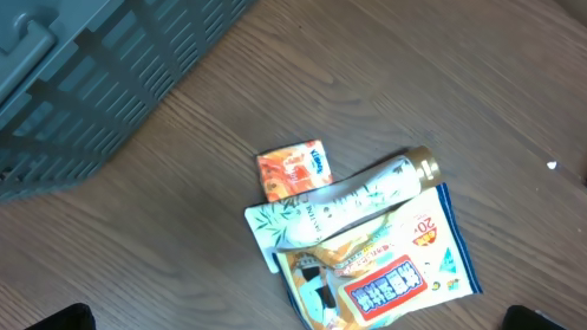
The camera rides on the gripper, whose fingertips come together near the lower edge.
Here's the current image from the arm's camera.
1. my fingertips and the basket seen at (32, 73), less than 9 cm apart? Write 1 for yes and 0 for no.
0
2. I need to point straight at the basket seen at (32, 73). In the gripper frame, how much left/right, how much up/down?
left: 13.1 cm; up: 4.1 cm
